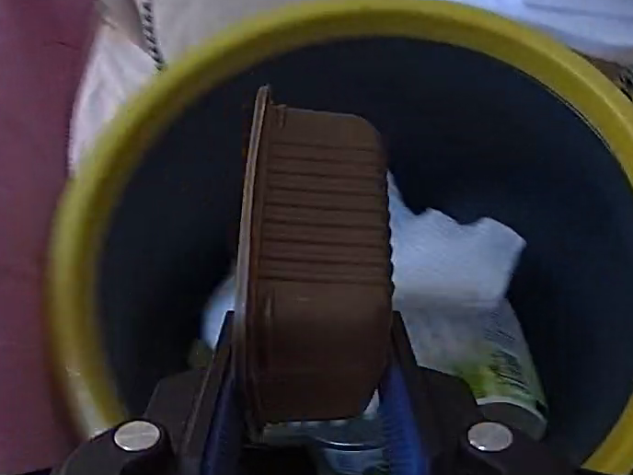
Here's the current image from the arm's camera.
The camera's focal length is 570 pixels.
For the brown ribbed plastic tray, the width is 1.2 inches.
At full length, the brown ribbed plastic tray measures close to 2.7 inches.
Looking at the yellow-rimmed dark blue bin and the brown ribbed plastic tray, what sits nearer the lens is the brown ribbed plastic tray.
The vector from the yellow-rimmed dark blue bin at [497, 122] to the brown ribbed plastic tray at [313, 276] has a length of 6.7 inches.
